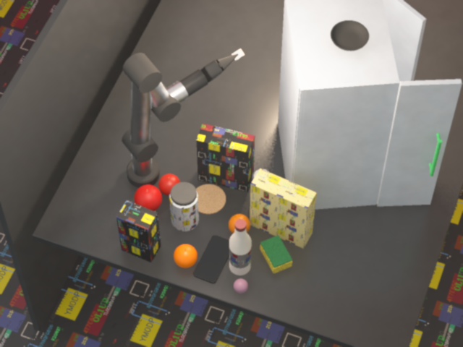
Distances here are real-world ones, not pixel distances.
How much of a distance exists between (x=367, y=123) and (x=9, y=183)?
1004mm

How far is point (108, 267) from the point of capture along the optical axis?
13.656ft

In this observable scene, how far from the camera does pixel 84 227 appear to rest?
3.48m

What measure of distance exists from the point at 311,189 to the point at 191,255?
1.267 ft

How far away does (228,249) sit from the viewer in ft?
11.26

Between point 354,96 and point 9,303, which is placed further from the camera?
point 9,303

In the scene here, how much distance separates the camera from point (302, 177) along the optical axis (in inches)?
132.39

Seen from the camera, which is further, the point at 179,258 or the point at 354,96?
the point at 179,258

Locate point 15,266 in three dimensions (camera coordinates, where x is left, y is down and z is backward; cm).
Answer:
(65.1, 28.0, -366.7)

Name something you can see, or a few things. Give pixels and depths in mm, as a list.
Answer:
- ball (240, 285): 3335 mm
- coaster (210, 199): 3527 mm

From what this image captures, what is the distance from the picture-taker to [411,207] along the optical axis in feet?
11.54

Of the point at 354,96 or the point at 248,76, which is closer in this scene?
the point at 354,96

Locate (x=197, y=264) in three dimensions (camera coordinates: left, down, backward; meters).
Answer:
(0.094, 0.256, -3.404)

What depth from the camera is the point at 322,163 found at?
3.31m

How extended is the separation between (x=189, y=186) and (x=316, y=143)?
39.2 centimetres

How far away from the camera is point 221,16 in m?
3.91

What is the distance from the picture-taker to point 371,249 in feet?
11.29

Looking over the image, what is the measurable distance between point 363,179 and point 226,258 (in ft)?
1.46
